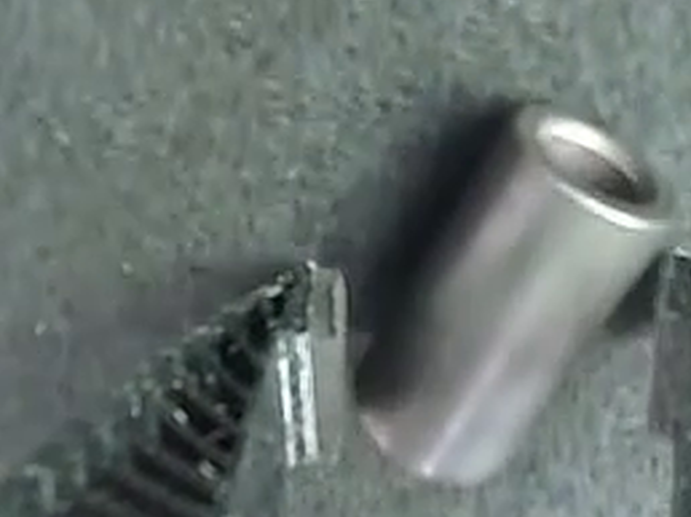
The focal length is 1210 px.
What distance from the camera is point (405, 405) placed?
128 millimetres

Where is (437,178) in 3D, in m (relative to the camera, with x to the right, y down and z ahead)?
(0.010, -0.008, 0.129)

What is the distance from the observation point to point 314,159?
0.13 metres

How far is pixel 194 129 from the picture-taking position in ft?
0.41

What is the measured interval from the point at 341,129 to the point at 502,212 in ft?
0.06

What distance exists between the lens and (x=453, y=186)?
12.9 cm

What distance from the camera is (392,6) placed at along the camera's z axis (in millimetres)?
118

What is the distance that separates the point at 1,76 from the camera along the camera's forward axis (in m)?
0.12

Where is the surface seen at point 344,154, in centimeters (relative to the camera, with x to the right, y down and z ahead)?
(0.0, -1.1, 12.7)

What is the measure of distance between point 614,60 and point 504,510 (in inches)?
2.50

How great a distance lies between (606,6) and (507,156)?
0.02 m

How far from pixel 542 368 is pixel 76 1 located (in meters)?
0.06

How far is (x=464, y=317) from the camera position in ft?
0.41

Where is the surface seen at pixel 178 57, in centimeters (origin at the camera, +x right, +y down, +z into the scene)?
(-1.7, -2.0, 12.2)

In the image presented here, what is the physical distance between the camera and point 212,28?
0.393ft

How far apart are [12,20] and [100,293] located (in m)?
0.03

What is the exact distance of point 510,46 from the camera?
0.12 metres

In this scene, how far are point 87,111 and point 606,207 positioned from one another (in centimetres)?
5.4
